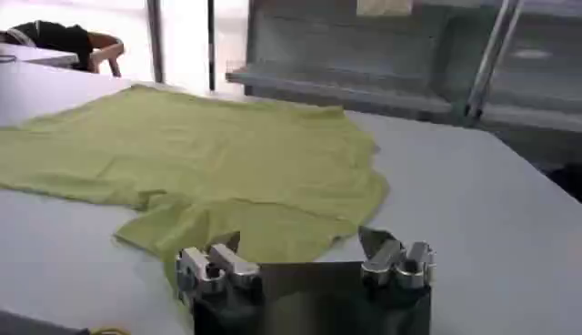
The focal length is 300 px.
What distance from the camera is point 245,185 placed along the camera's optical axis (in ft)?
1.133

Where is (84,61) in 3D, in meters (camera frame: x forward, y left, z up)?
(1.745, 1.233, 0.654)

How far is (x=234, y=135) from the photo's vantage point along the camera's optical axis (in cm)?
48.1

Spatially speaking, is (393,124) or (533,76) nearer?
(393,124)

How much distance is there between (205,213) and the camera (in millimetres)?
275

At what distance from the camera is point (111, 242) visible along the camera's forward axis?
24.7 centimetres

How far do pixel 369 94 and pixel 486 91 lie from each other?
1.296 feet

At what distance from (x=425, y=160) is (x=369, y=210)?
0.670 ft

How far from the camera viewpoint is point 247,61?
156.5cm

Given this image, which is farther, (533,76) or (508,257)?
(533,76)

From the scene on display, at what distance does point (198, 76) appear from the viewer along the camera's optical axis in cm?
191.0

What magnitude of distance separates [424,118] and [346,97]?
53.3cm

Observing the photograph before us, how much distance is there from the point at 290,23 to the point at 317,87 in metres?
0.479

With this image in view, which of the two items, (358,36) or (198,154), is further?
(358,36)

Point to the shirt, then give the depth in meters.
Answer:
(200,155), 0.407 meters

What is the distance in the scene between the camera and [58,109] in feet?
1.673

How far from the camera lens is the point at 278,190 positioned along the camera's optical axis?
0.342 metres

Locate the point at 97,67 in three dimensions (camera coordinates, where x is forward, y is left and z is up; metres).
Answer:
(1.451, 0.958, 0.513)
